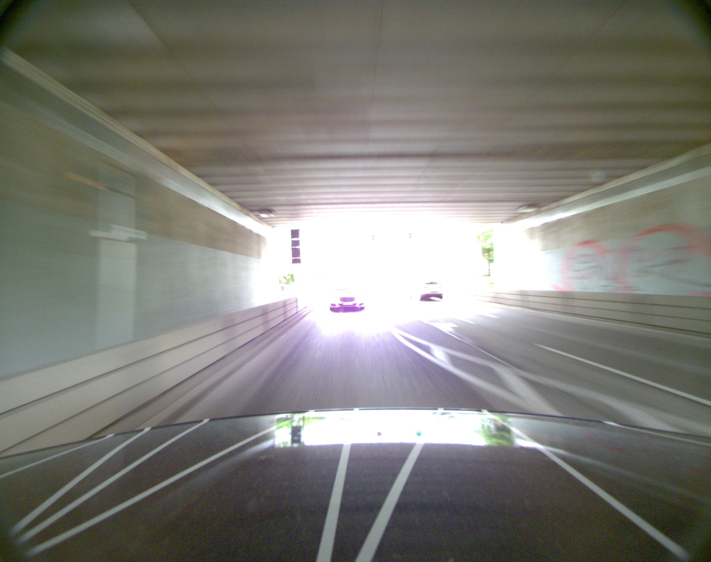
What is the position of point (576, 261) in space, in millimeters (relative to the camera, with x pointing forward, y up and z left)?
(10810, 954, -9497)

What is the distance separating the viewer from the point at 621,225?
895 cm

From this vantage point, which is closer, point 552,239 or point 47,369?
point 47,369

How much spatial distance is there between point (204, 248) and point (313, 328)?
14.7ft

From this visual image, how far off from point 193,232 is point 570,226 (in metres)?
14.8

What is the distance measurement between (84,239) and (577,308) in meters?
12.8

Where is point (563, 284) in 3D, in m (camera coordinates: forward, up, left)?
(11.48, -0.04, -9.50)

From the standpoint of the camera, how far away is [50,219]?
401 centimetres

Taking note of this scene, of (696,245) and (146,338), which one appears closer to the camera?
(146,338)

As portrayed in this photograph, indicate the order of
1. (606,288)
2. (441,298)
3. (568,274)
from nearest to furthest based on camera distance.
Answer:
1. (606,288)
2. (568,274)
3. (441,298)

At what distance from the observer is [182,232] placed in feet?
23.4

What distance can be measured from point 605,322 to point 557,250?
5.70m

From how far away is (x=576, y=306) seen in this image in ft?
26.7

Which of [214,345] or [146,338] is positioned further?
[146,338]

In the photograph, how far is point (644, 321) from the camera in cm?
625

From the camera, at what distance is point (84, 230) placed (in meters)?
4.51

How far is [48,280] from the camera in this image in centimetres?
395

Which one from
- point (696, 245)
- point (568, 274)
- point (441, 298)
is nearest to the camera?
point (696, 245)

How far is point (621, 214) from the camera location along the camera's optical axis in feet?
29.2

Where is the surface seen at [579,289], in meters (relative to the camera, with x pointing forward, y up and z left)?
(10.69, -0.25, -9.52)

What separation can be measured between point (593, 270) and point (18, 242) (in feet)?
51.7

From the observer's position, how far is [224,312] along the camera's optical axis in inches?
368

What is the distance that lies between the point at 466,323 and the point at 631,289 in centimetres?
568
